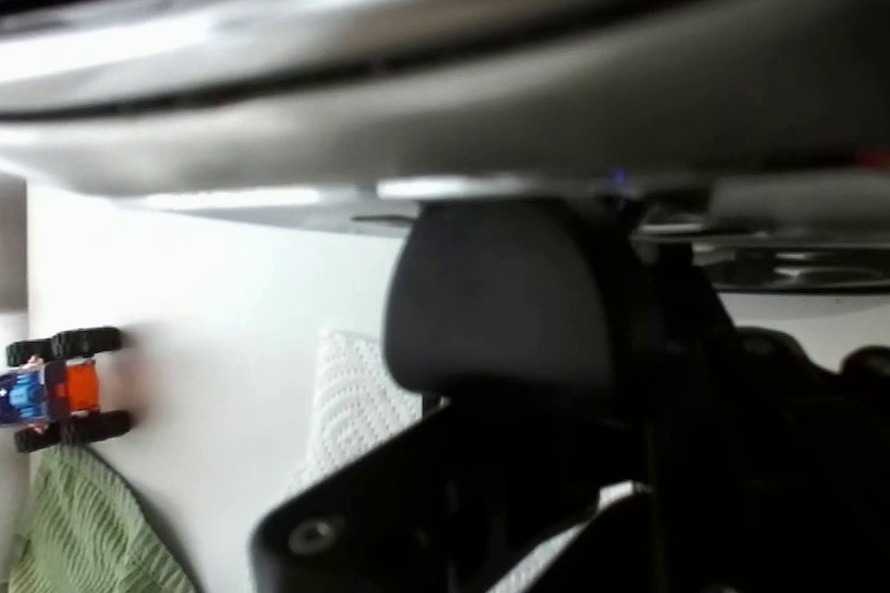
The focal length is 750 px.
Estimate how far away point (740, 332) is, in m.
0.134
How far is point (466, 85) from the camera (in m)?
0.047
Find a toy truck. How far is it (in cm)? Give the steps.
Pixel: (37, 397)
Edge pixels: (42, 339), (57, 443)
Apparent size = sqrt((57 - 42)**2 + (443 - 339)**2) = 105 px
True size ~ 4.7 cm
Distance = focal length * true size / apparent size = 750 * 4.7 / 105 = 33.6 cm
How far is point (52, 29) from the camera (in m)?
0.064
